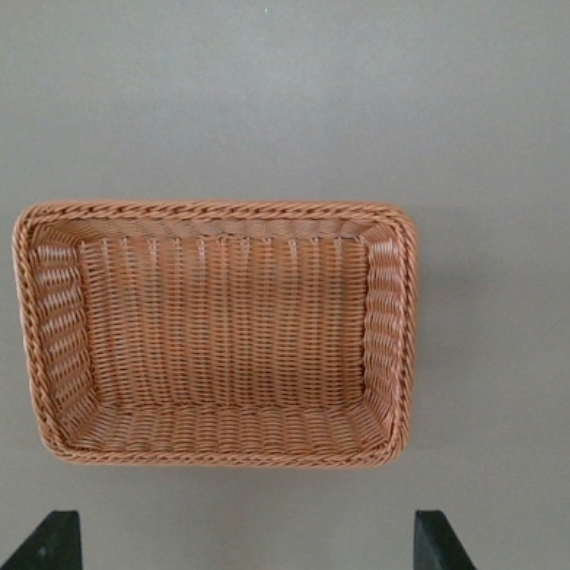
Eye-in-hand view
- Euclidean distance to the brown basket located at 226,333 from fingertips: 394 mm
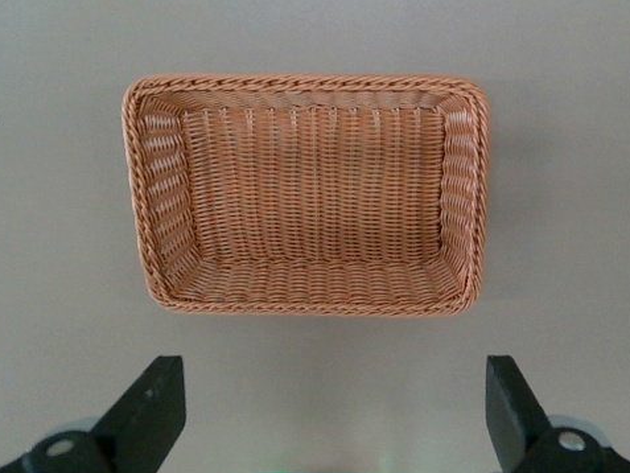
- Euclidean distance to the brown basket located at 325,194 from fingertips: 392 mm
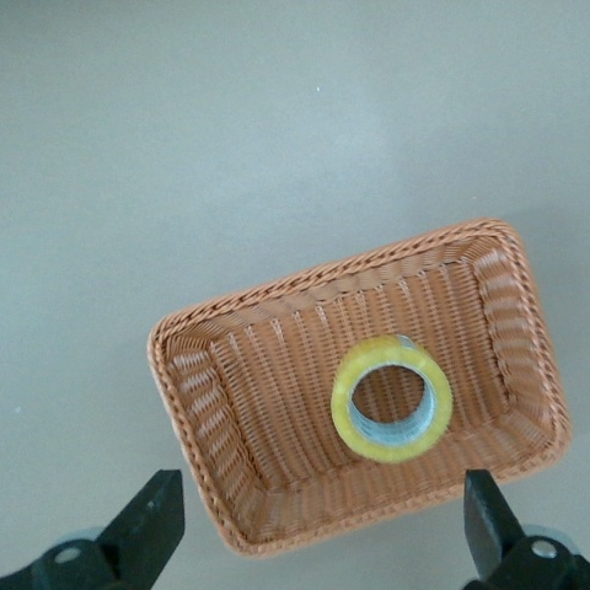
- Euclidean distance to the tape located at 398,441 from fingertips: 294 mm
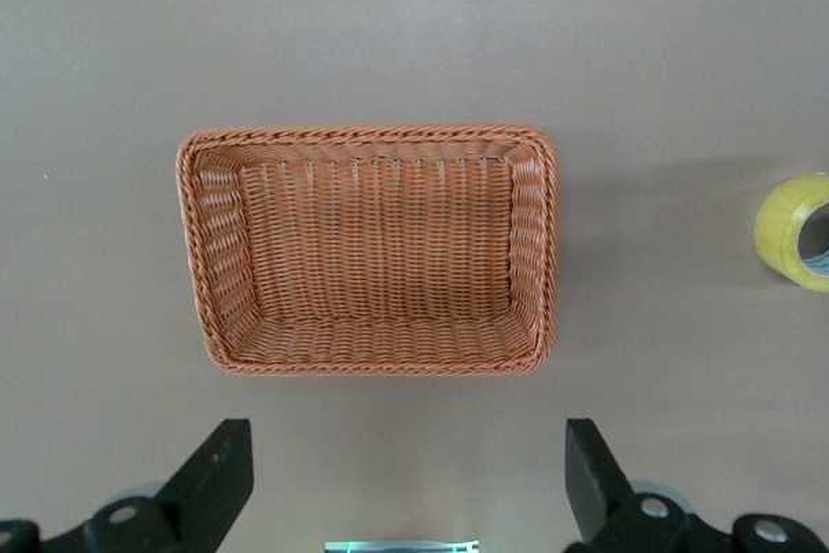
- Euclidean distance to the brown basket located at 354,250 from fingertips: 400 mm
